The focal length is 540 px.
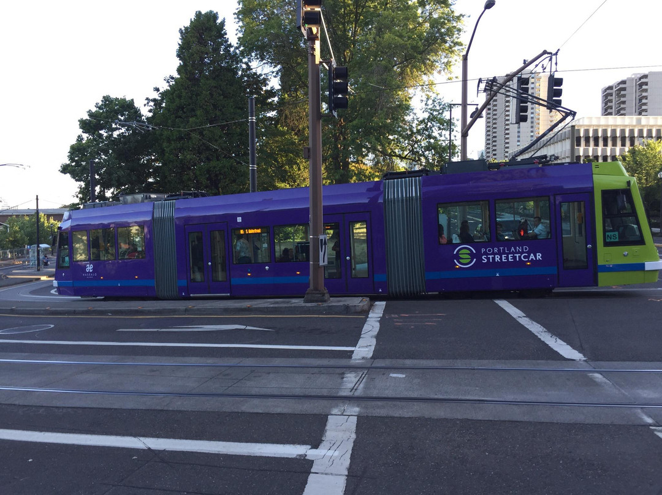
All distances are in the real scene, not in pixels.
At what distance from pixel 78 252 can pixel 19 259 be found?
53836 millimetres

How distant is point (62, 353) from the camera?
9969 mm

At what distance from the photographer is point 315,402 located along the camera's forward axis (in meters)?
6.21

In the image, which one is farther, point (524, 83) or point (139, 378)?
point (524, 83)

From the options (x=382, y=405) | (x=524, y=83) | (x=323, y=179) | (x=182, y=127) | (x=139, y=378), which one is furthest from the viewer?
(x=182, y=127)

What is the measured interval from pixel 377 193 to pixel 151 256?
768cm

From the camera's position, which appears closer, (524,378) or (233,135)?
(524,378)

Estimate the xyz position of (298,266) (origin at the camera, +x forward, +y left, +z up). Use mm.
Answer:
(15203, 918, -541)

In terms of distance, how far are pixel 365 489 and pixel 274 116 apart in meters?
30.0

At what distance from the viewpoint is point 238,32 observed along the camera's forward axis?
32500 mm

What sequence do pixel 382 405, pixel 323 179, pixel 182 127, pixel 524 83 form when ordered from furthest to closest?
pixel 182 127 → pixel 323 179 → pixel 524 83 → pixel 382 405

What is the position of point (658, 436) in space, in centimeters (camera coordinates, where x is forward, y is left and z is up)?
(477, -288, -166)

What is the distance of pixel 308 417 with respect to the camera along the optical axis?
18.8 feet

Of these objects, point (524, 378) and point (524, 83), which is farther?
point (524, 83)

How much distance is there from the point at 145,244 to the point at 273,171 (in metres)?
16.1

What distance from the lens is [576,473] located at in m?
4.18

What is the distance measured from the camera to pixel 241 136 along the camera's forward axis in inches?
1316

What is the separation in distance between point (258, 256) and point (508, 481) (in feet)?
39.6

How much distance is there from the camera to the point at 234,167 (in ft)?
108

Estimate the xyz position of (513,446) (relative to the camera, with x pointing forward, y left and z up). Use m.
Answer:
(4.74, -1.59, -1.74)

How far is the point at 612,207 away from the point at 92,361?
1158 centimetres

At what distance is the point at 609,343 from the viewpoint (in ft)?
27.1

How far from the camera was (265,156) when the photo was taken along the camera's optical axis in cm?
3152
